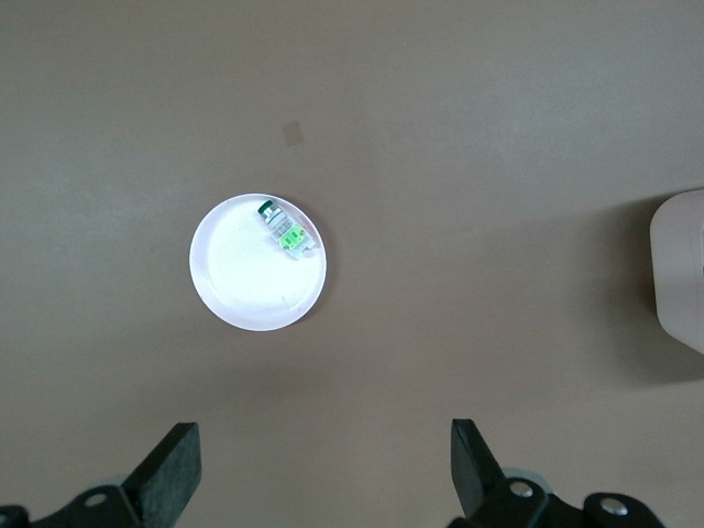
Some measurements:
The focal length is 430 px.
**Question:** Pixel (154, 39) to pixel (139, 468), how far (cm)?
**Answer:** 59.7

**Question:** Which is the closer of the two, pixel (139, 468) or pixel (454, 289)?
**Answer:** pixel (139, 468)

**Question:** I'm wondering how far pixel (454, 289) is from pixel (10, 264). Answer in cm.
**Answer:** 63.1

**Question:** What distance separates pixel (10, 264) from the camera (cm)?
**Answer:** 60.6

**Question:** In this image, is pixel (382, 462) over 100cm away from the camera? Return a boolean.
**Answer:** false

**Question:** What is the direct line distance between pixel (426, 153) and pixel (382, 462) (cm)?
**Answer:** 44.0

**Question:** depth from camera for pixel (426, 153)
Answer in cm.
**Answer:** 55.5

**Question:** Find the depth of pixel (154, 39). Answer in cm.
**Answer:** 55.2

